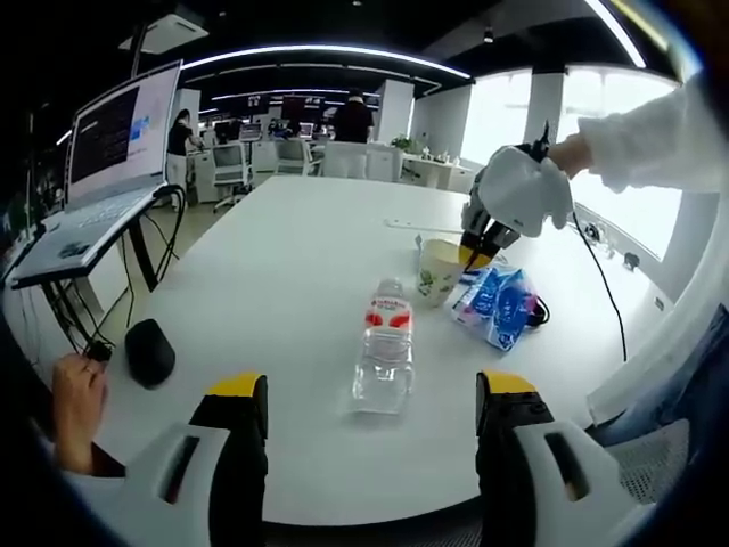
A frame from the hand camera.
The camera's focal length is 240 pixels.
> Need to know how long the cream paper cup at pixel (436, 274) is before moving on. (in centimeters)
Estimated 10 centimetres.
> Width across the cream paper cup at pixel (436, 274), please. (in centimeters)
6 centimetres, roughly.
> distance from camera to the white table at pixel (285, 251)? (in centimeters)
Around 43 centimetres.
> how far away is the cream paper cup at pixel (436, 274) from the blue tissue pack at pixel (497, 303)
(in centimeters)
My estimate is 10 centimetres.
